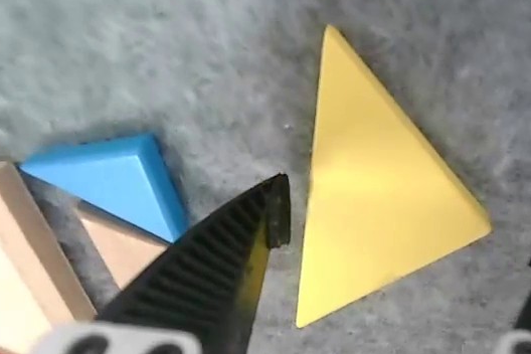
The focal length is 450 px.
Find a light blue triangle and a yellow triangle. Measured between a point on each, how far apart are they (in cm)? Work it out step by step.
Light blue triangle: pixel (119, 175), depth ≈ 12.0 cm
Yellow triangle: pixel (389, 208), depth ≈ 12.1 cm
Difference across the image ≈ 7.2 cm
Depth difference = 12.1 - 12.0 = 0.1 cm
Straight-line distance = √(difference across the image² + depth difference²) = √(7.2² + 0.1²) = 7.2 cm
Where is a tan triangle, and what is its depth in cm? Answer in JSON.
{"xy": [128, 250], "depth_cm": 13.2}
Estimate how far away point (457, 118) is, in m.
0.118
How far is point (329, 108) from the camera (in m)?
0.110
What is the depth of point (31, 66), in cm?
11.5
